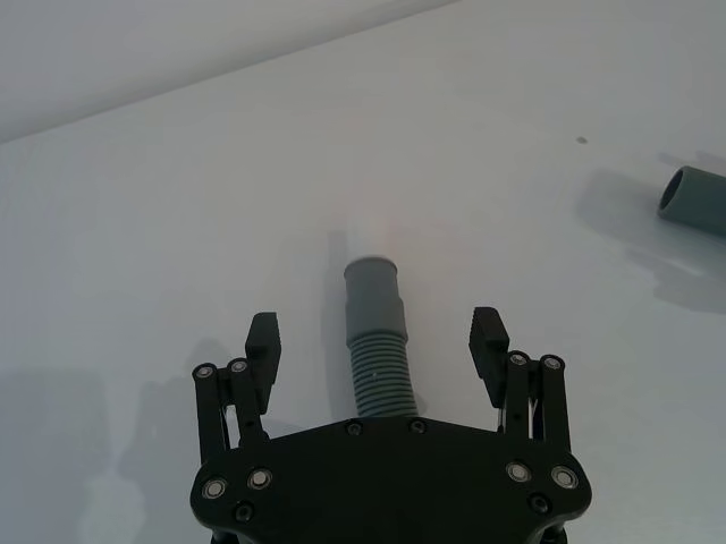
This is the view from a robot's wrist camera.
Estimate the camera's range to the spot at column 211, row 474.
Answer: ~4.0 inches
Tell me if the spot at column 314, row 525 is nearer to the camera than 2 inches.
Answer: No
What distance is there between the spot at column 314, row 525 and the spot at column 697, row 419?
Answer: ~7.5 inches
distance from camera to the spot at column 462, row 417?
Answer: ~7.8 inches
Which of the spot at column 664, row 60 and the spot at column 335, row 244 is the camera farther from?
Answer: The spot at column 664, row 60
Could you estimate how far the spot at column 697, row 419 is from the camera?
Answer: ~7.7 inches
Please report the distance between the lens and the spot at column 700, row 334.
Answer: ~8.5 inches
